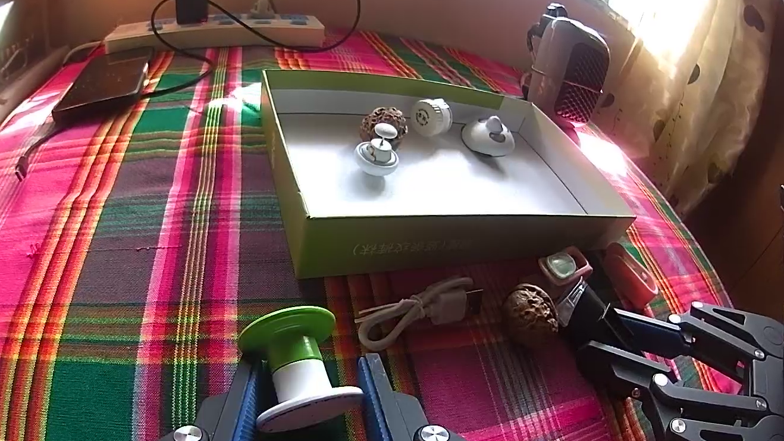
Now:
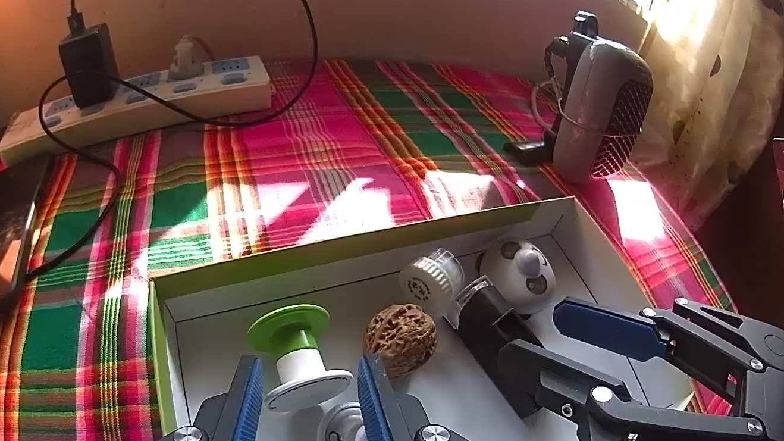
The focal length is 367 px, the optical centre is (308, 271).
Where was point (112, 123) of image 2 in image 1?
[206, 35]
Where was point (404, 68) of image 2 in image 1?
[421, 44]
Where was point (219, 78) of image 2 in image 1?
[287, 21]
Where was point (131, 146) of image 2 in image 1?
[219, 51]
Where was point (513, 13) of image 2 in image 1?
[512, 14]
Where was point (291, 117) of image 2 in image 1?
[336, 52]
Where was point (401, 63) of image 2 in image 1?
[419, 42]
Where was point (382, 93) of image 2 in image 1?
[402, 53]
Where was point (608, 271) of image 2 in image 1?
[558, 147]
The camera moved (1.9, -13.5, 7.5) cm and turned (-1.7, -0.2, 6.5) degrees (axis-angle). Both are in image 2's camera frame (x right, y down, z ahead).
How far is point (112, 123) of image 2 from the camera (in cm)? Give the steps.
Same point in image 1: (206, 35)
Lens distortion: too large to triangulate
Depth ≈ 25.1 cm
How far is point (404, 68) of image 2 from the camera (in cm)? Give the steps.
Same point in image 1: (421, 44)
Lens distortion: too large to triangulate
Depth ≈ 37.2 cm
